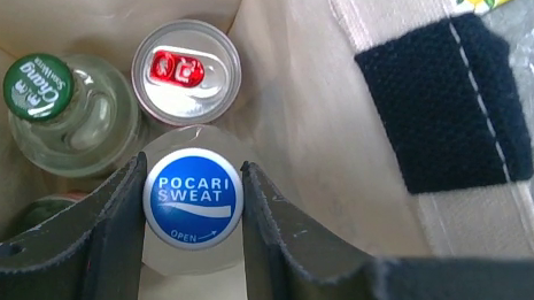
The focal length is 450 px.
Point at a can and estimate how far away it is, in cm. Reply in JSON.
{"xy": [187, 74], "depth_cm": 21.1}
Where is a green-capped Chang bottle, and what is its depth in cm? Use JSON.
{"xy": [77, 125], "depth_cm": 19.3}
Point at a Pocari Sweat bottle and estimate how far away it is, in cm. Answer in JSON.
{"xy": [192, 193], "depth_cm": 12.7}
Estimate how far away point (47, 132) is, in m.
0.19
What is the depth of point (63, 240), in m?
0.08
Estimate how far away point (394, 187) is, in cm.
11.8
